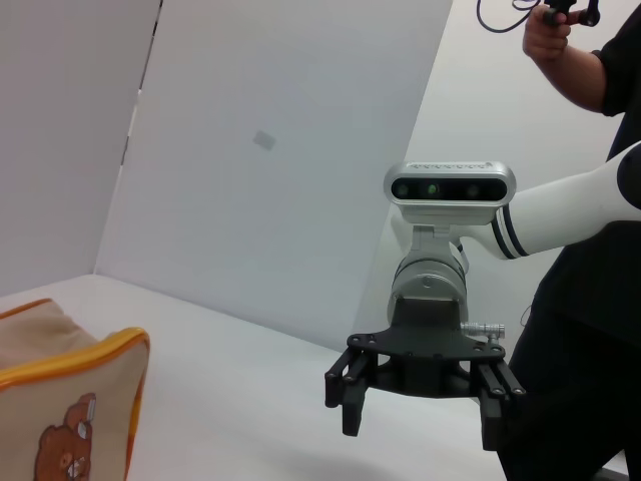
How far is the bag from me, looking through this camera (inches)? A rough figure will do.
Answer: 13 in
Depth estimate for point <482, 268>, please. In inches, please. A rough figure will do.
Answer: 72 in
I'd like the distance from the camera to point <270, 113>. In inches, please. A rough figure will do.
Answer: 36 in
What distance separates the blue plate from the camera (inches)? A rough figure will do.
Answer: not in the image
